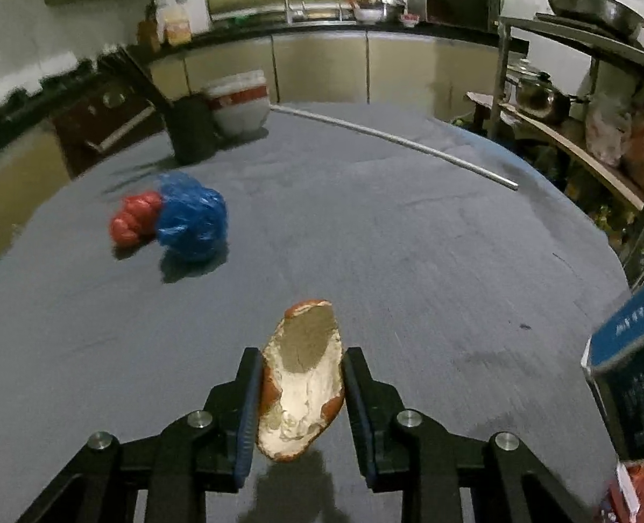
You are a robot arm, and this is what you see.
Which is at less depth: the spot at column 502, row 364 or the spot at column 395, row 1?
1. the spot at column 395, row 1
2. the spot at column 502, row 364
2.
the camera and the spot at column 266, row 330 less than 40 centimeters apart?
1. Yes
2. No
1.
The spot at column 370, row 395 or the spot at column 73, row 245, which one's closer?
1. the spot at column 370, row 395
2. the spot at column 73, row 245
1.
Let me know the depth of the spot at column 421, row 363.
1. 21.4 centimeters
2. 10.5 centimeters
1.
Estimate the camera's range to the spot at column 419, row 214.
1. 21.5 centimeters
2. 34.5 centimeters
3. 13.4 centimeters
2.
What's the length of the vector from the spot at column 395, row 1 to the spot at column 419, row 214?
1. 437.6 centimeters
2. 101.6 centimeters
3. 269.0 centimeters
4. 165.3 centimeters
4.
What's the 3D distance the spot at column 502, row 364 to the spot at column 370, row 395?
1. 17.1 centimeters
2. 12.1 centimeters
3. 24.0 centimeters
4. 8.6 centimeters
1.
